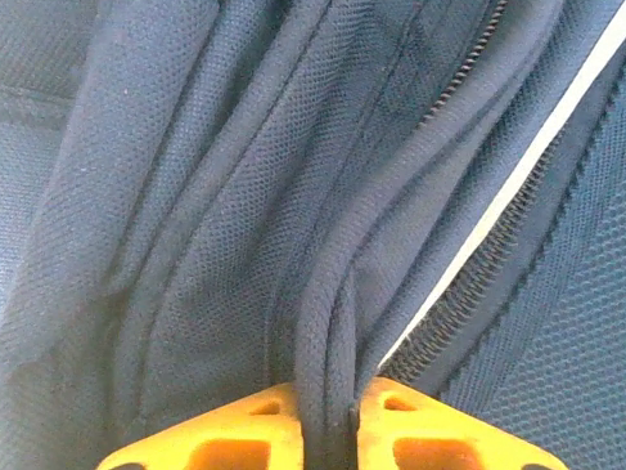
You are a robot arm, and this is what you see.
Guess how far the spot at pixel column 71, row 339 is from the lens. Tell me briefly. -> Looks like 91 mm.
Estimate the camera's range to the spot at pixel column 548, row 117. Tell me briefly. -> Looks like 88 mm.
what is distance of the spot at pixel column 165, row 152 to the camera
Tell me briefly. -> Close to 86 mm.
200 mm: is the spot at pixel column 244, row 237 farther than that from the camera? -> No.
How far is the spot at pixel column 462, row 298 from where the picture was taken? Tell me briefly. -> 95 mm, roughly.
